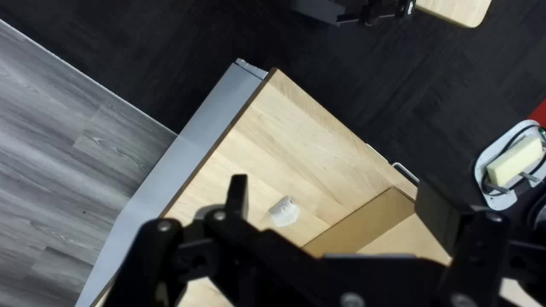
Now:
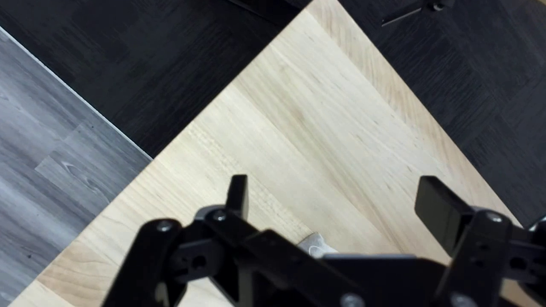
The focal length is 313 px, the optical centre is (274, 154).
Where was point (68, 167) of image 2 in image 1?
[99, 141]
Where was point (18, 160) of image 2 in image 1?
[58, 140]
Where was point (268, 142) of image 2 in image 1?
[256, 155]
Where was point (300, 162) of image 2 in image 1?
[274, 162]
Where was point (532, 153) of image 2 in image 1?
[493, 82]
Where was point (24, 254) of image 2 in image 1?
[80, 211]
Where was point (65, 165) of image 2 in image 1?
[97, 140]
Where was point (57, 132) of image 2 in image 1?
[84, 114]
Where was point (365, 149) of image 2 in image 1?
[309, 150]
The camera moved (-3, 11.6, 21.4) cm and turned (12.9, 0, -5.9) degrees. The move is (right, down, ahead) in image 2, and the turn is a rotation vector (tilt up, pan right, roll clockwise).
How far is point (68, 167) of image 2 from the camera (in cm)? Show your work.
In image 1: (99, 141)
Lens distortion: small
Corrected for the turn = (99, 141) rotated by (-12.9, 0, 5.9) degrees = (96, 194)
Parallax in x = 96 - 68 = 28 px
Pixels from centre = 96 - 274 = -178 px
Depth = (focal length × move right - pixels from centre × move ahead) / parallax = (313 × (-3) - (-178) × 21.4) / 28 = (-939 - (-3809.2)) / 28 = 2870.2 / 28 = 102.5 cm
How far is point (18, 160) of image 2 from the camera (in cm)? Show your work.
In image 1: (58, 140)
Lens distortion: small
Corrected for the turn = (58, 140) rotated by (-12.9, 0, 5.9) degrees = (55, 188)
Parallax in x = 55 - 18 = 37 px
Pixels from centre = 55 - 274 = -219 px
Depth = (focal length × move right - pixels from centre × move ahead) / parallax = (313 × (-3) - (-219) × 21.4) / 37 = (-939 - (-4686.6)) / 37 = 3747.6 / 37 = 101.3 cm
